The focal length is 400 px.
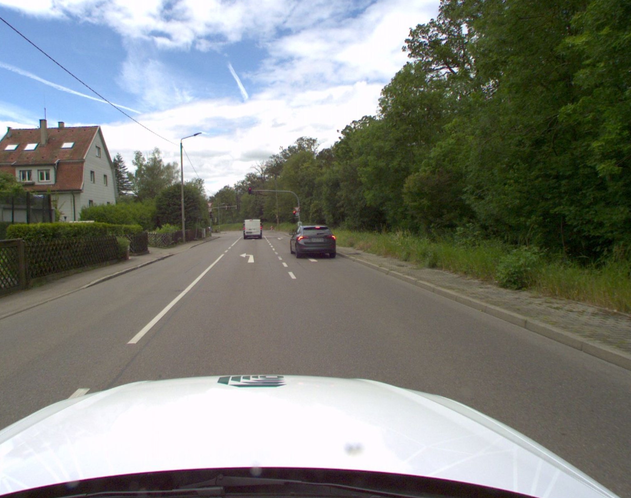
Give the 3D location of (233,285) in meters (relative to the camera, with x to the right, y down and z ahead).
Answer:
(-2.14, 0.92, 10.09)

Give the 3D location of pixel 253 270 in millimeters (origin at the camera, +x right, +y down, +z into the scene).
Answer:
(-2156, 705, 13350)

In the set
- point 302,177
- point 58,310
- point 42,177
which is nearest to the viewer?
point 58,310

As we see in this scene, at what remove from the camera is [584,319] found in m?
6.53

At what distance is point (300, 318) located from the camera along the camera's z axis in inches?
261

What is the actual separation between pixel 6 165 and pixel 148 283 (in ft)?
113

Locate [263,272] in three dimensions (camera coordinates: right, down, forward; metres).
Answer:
(-1.72, 0.73, 12.81)

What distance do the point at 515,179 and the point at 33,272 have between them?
15.4 meters

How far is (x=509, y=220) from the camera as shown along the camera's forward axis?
1634 centimetres

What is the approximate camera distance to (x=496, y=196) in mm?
17021

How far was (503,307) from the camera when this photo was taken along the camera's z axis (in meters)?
7.16

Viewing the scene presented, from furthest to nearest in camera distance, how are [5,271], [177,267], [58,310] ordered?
[177,267], [5,271], [58,310]

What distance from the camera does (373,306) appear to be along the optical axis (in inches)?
301

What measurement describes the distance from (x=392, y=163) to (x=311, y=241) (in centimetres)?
1392

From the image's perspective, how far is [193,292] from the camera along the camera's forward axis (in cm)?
901

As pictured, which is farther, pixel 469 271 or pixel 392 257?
pixel 392 257

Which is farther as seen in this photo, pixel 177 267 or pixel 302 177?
pixel 302 177

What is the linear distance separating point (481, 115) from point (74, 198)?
34.5m

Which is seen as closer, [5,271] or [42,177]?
[5,271]

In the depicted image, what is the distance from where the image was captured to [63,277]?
11.6 metres

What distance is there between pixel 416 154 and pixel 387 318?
2330 cm

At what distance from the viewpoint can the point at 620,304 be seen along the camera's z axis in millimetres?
7109

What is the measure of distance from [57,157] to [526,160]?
37498mm
